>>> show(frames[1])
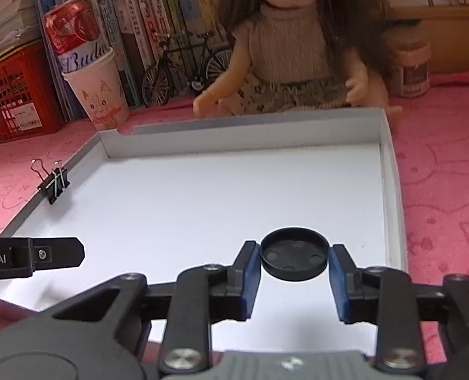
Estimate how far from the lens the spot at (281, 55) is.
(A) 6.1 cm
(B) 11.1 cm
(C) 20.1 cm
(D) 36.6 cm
(D)
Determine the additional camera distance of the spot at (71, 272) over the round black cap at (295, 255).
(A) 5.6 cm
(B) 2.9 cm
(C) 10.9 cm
(C)
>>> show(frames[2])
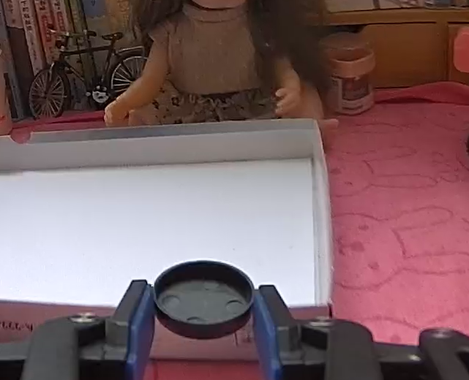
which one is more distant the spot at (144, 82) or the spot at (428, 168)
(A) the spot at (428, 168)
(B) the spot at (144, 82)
(B)
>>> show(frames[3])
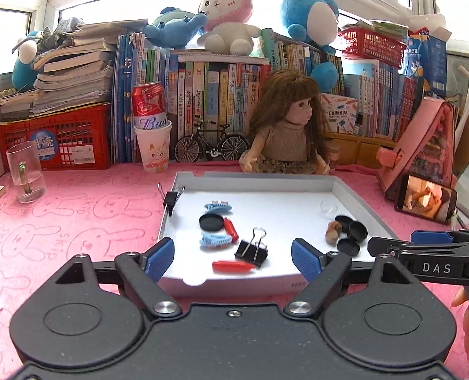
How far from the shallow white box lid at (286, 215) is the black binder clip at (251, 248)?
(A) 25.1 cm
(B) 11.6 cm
(B)
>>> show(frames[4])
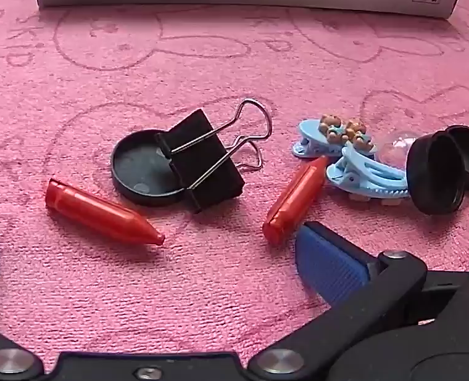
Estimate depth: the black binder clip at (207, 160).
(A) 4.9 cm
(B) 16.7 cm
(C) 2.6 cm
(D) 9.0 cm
(B)
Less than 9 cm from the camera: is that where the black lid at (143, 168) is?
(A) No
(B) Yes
(A)
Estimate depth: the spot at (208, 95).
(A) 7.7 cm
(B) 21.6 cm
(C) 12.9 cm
(B)
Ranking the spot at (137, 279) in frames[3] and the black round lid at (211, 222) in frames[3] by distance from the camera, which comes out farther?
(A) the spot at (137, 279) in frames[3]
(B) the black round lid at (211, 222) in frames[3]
(B)
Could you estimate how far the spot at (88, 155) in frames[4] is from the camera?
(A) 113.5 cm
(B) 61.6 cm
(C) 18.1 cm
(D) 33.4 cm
(C)
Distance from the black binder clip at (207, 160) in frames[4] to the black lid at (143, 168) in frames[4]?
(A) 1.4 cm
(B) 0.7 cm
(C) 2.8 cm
(C)
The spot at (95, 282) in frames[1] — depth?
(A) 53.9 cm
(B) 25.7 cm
(B)
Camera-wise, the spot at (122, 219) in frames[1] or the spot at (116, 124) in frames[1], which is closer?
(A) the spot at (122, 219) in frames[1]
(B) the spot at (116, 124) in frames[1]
(A)
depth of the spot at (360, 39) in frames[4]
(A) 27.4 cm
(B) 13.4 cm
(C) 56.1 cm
(A)
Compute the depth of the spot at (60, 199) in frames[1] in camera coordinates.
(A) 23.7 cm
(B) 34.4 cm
(B)
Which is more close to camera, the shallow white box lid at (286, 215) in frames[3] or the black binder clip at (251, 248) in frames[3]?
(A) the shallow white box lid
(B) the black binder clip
(B)
